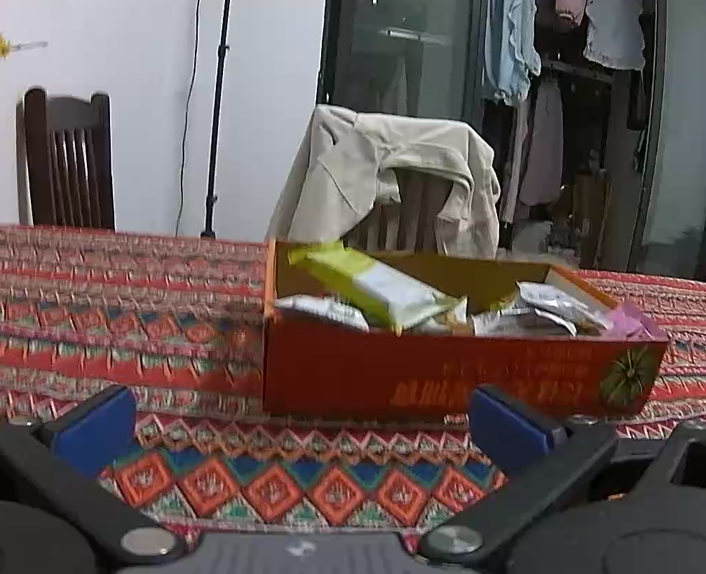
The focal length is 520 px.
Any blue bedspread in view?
no

